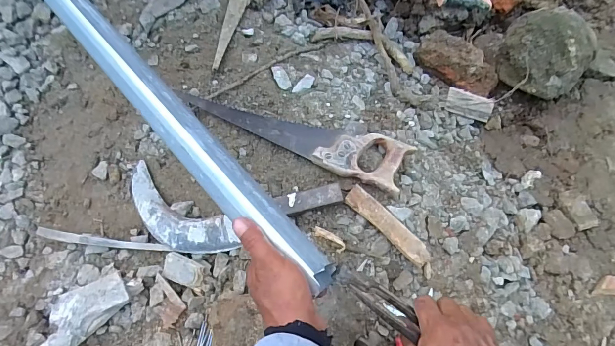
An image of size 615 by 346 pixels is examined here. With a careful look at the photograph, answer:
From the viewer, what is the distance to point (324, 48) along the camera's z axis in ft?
2.623

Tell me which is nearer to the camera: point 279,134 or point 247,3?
point 279,134

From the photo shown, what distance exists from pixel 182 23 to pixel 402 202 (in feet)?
1.773

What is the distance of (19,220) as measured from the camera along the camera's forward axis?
640 mm

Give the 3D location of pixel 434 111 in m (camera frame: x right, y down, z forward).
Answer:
(0.279, -0.135, 0.821)

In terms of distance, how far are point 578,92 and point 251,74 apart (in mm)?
721

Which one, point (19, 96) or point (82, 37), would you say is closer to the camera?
point (82, 37)

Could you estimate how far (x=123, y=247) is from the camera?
0.613 meters

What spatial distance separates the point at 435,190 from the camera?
0.681 m

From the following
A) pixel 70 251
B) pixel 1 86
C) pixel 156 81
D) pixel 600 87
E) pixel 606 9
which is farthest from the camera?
pixel 606 9

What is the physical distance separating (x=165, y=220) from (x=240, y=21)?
41.2cm

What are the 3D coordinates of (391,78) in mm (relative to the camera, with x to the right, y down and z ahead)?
(182, -205, 810)

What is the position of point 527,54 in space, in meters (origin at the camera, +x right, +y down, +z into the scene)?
(0.442, -0.238, 0.751)

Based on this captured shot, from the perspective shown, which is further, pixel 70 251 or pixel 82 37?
pixel 70 251

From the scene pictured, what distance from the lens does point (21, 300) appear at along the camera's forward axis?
22.77 inches

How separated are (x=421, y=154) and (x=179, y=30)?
0.529 metres

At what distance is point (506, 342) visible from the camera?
23.26 inches

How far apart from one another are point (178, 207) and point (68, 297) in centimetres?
20.4

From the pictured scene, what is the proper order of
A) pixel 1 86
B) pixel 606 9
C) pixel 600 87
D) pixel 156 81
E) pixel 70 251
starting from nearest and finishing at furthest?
pixel 156 81, pixel 70 251, pixel 1 86, pixel 600 87, pixel 606 9

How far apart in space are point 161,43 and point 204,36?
84 mm

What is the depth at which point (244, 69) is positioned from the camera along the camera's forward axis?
0.695 m

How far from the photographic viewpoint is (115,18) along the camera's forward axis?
75.5 cm

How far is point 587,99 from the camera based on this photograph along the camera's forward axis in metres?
0.825
